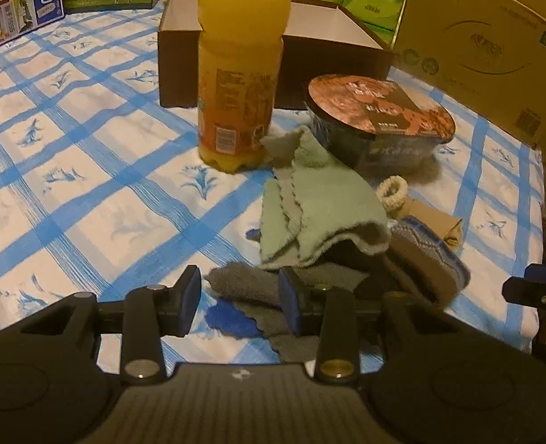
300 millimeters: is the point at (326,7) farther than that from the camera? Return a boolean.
true

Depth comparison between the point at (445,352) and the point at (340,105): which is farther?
the point at (340,105)

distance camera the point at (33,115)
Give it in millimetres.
approximately 384 millimeters

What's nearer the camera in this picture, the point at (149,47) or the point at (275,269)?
the point at (275,269)

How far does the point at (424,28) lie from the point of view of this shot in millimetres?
approximately 571 millimeters

